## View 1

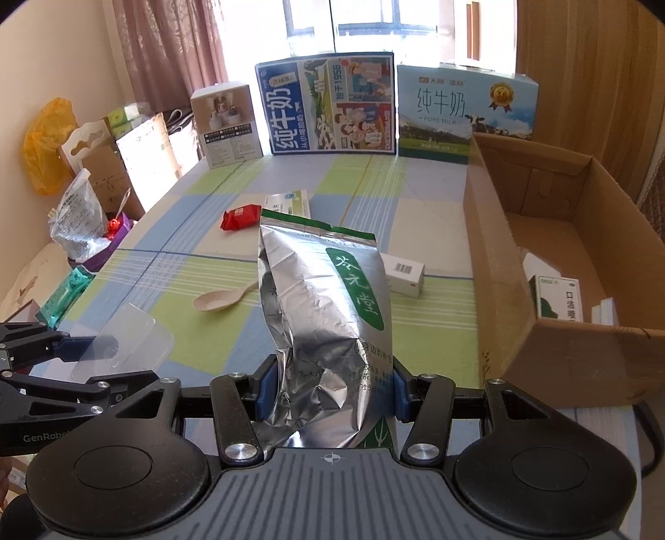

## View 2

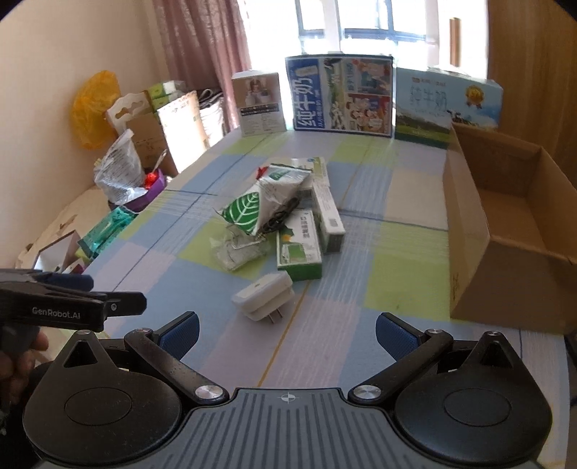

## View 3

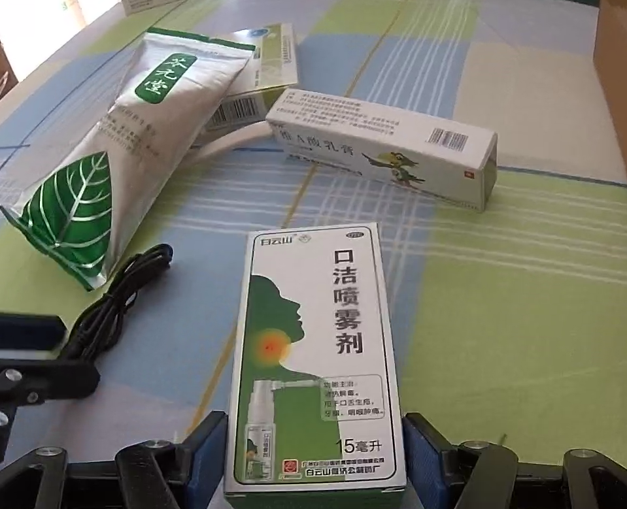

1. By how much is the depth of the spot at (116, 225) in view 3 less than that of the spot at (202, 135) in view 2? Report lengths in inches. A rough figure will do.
47 in
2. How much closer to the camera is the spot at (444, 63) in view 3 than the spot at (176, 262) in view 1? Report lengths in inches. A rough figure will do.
3 in
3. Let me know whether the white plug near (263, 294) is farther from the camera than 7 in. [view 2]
yes
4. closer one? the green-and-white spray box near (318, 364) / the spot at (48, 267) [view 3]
the green-and-white spray box near (318, 364)
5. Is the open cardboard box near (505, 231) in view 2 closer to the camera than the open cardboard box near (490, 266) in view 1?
no
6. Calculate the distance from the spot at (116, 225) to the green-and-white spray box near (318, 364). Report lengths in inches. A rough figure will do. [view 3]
about 6 in
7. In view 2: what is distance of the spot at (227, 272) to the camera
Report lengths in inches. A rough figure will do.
about 15 in
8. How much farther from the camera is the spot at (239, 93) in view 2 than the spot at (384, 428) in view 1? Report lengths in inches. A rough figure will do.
21 in
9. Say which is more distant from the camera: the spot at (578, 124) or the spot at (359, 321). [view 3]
the spot at (578, 124)
